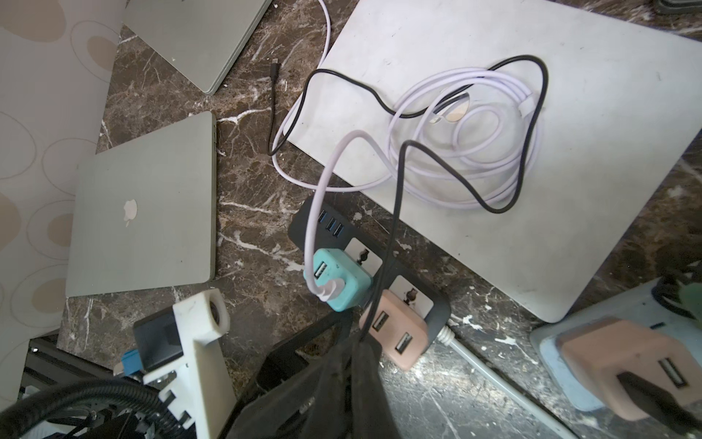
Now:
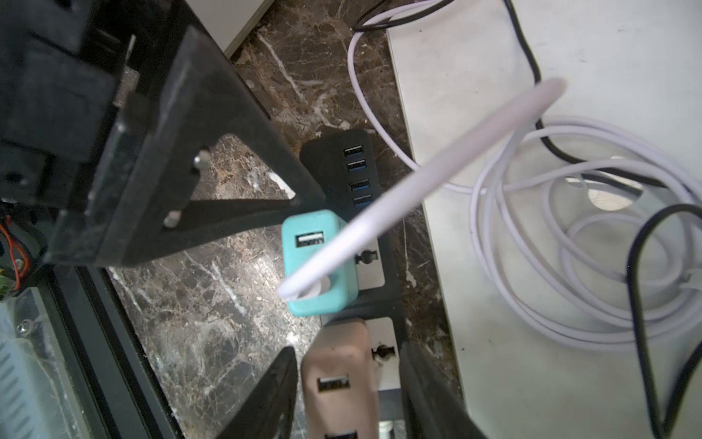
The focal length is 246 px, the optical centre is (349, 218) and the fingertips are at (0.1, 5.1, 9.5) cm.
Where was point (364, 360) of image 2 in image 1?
[400, 307]
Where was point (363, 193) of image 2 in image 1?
[336, 227]
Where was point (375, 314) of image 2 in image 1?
[390, 280]
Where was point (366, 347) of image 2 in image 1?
[397, 300]
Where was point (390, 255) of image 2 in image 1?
[378, 244]
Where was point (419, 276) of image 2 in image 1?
[408, 240]
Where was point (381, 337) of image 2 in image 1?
[403, 289]
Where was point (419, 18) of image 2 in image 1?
[297, 118]
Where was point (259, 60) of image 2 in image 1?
[232, 215]
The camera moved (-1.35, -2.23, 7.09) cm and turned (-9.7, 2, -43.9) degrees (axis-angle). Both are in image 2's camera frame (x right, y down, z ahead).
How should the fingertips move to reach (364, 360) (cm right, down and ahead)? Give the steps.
In image 1: (400, 307)
Lens distortion: small
With the camera's turn undone = (400, 307) rotated by (9.7, -2, 43.9) degrees = (332, 272)
Shift in y = 272 - 360 = -88 px
Pixels from centre = 272 - 218 = 54 px
Depth = (focal length * move down - pixels from centre * move ahead) / shift = (246 * (-2.23) - 54 * 7.09) / (-88) = (-548.58 - 382.86) / (-88) = -931.44 / (-88) = 10.6 cm
Right of the camera ≈ 0.7 cm
Down from the camera ≈ 5.7 cm
Offset = (right, down, depth) - fingertips = (0.7, 5.7, 10.6) - (0.1, 5.1, 9.5) = (0.6, 0.6, 1.1) cm
Between the fingers? maybe
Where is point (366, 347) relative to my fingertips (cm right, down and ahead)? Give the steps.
In image 1: (397, 300)
Lens distortion: small
With the camera's turn undone = (397, 300) rotated by (9.7, -2, 43.9) degrees = (335, 266)
Shift in y = 266 - 347 = -81 px
Pixels from centre = 266 - 218 = 48 px
Depth = (focal length * move down - pixels from centre * move ahead) / shift = (246 * (-2.23) - 48 * 7.09) / (-81) = (-548.58 - 340.32) / (-81) = -888.9 / (-81) = 11.0 cm
Right of the camera ≈ 0.7 cm
Down from the camera ≈ 5.4 cm
Offset = (right, down, depth) - fingertips = (0.7, 5.4, 11.0) - (0.1, 5.1, 9.5) = (0.6, 0.3, 1.5) cm
Between the fingers? maybe
